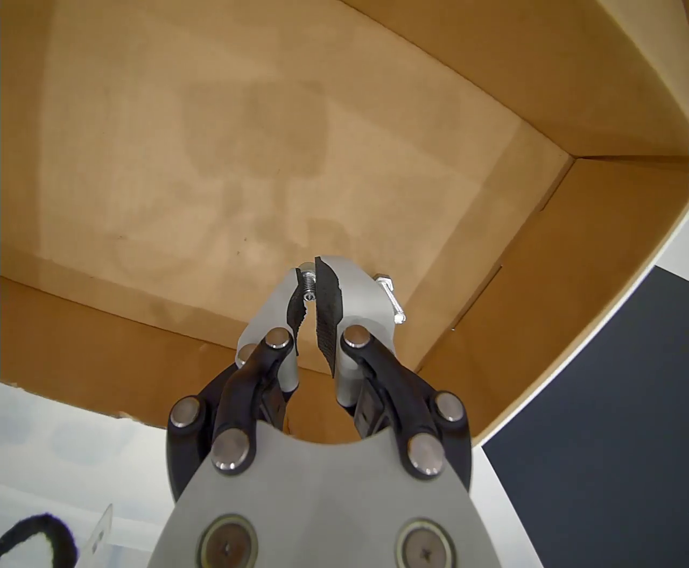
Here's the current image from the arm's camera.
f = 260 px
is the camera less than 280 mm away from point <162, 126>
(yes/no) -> yes
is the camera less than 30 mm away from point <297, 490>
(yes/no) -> no
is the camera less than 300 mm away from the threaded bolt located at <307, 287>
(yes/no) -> yes
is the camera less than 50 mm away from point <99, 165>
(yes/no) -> no
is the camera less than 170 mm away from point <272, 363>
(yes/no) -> yes
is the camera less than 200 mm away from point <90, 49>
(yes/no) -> yes
